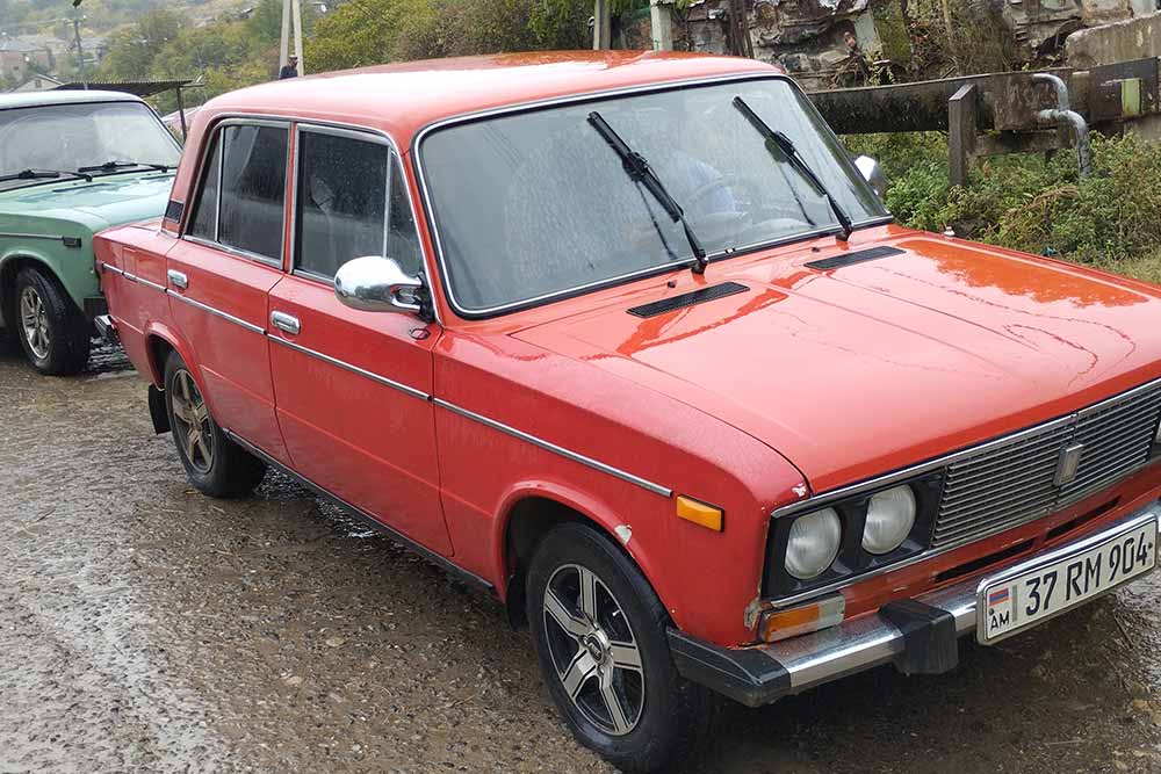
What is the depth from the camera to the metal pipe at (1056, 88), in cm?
783.0
